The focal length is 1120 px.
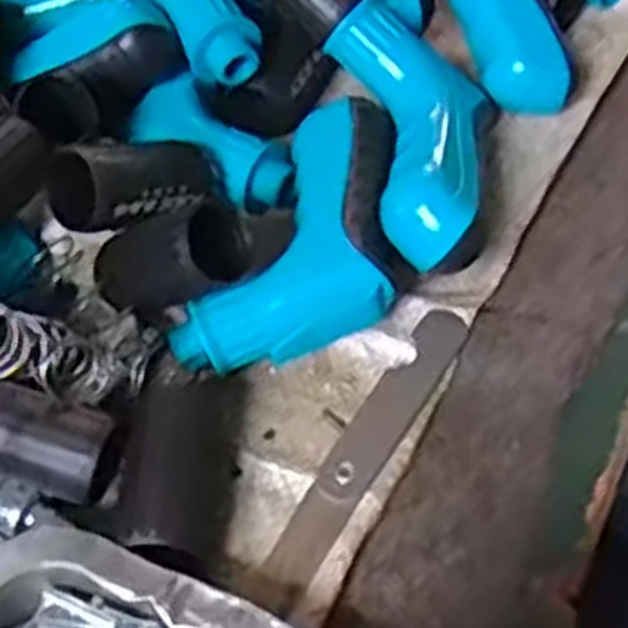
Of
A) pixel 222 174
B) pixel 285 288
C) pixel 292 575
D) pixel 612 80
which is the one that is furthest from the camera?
pixel 612 80

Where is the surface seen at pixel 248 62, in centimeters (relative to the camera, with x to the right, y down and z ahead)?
(-3.0, -11.5, 51.0)

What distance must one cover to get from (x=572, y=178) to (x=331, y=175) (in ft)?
0.399

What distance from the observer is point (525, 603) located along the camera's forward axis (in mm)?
394

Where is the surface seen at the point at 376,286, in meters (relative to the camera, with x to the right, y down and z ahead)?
(0.025, -0.011, 0.438)

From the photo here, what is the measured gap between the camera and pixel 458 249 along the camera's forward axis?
447 mm

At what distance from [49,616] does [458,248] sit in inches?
8.13

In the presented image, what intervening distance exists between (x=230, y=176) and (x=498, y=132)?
132mm

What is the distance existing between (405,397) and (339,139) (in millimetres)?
121

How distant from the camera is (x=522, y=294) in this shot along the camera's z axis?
1.549 ft

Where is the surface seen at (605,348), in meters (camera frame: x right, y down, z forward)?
(0.118, 0.014, 0.454)

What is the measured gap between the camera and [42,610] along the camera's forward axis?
0.378 meters

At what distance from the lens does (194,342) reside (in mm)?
437

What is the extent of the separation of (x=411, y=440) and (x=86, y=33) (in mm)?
248

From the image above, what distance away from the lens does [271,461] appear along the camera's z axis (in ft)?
1.417

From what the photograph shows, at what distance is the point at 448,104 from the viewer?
49.3cm

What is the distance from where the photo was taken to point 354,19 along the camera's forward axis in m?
0.512

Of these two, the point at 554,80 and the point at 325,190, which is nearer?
the point at 325,190

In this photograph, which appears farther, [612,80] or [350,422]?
[612,80]

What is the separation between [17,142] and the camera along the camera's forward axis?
46.5 cm

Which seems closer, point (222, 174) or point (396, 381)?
point (396, 381)

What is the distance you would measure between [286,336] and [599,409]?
0.125 meters

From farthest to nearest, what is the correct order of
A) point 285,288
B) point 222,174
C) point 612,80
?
point 612,80, point 222,174, point 285,288
